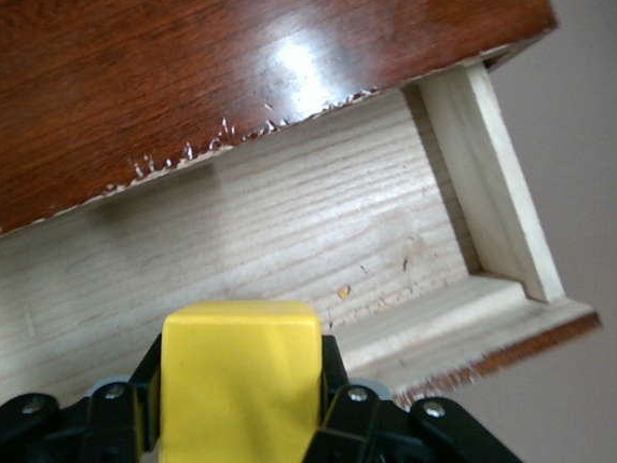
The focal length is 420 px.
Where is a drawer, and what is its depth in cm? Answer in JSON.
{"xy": [383, 212], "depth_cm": 25.1}
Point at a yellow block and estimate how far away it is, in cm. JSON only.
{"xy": [242, 361], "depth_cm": 12.7}
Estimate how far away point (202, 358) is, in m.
0.13
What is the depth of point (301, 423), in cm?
12.6
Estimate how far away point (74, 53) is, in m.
0.15
